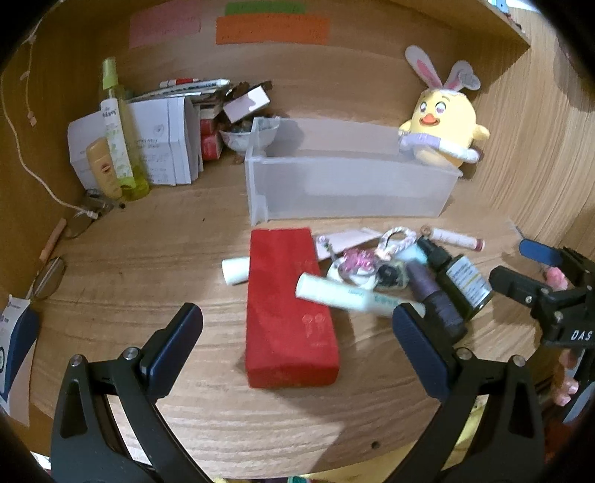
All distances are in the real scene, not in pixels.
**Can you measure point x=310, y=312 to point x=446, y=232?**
20 centimetres

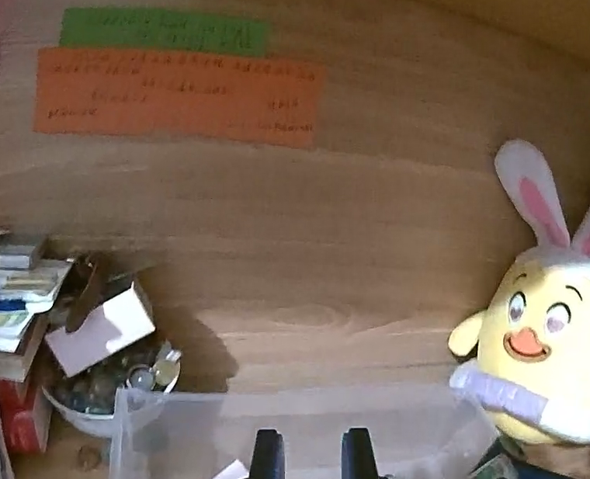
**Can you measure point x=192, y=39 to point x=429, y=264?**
29 centimetres

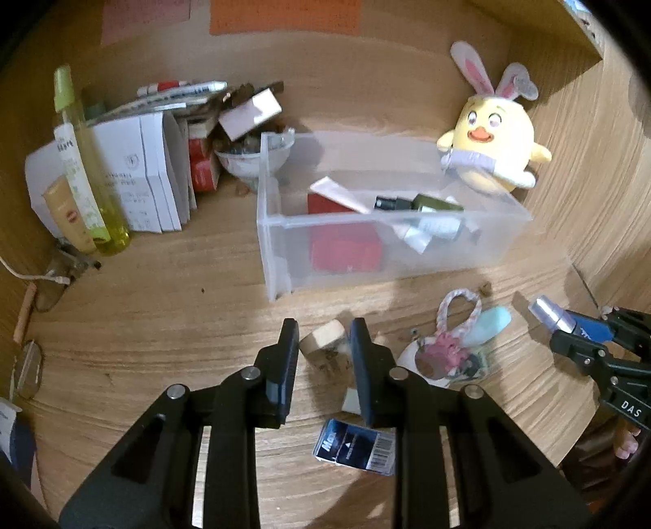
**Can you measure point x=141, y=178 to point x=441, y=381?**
30 centimetres

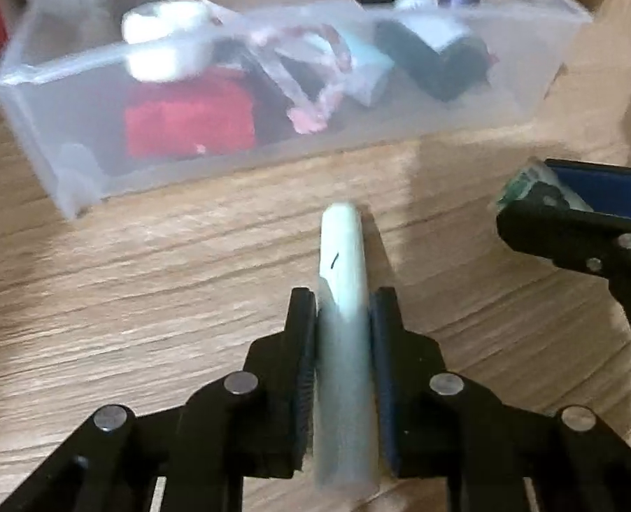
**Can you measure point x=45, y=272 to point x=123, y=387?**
6 centimetres

